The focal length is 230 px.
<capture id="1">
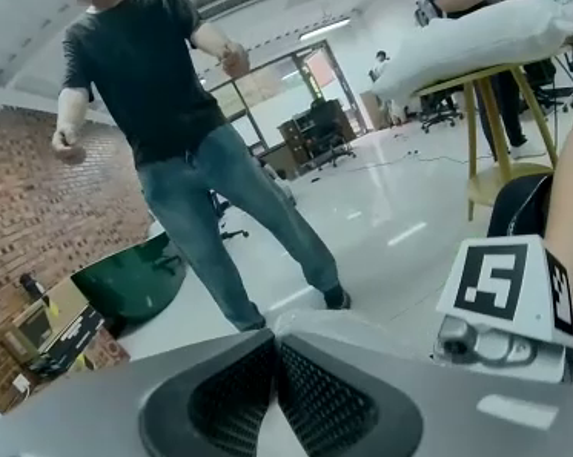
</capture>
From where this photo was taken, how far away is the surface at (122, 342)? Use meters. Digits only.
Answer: 1.6
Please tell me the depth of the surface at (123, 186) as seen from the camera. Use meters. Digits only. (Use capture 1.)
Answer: 3.0
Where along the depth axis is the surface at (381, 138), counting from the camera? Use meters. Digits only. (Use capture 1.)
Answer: 4.0
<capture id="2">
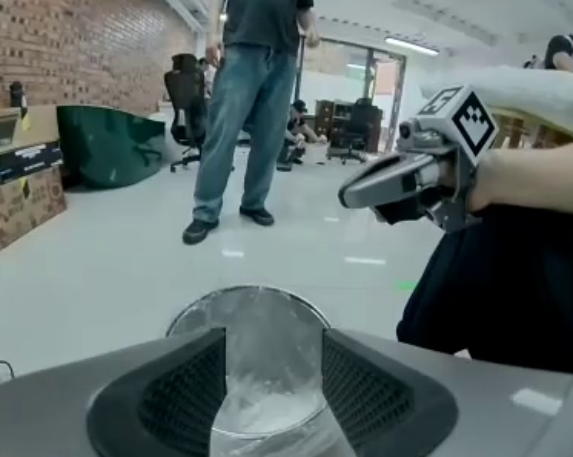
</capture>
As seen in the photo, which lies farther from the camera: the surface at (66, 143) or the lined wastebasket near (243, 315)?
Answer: surface at (66, 143)
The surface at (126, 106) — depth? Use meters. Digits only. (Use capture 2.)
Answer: 2.3
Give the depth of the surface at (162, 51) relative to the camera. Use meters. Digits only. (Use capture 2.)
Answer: 2.7
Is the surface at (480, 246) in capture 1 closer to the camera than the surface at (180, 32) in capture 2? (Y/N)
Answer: Y.
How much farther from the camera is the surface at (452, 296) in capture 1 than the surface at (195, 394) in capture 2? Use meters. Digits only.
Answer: 0.1
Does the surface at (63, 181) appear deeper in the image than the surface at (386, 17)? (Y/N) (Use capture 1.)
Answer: N.
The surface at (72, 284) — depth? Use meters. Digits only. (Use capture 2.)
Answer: 0.7
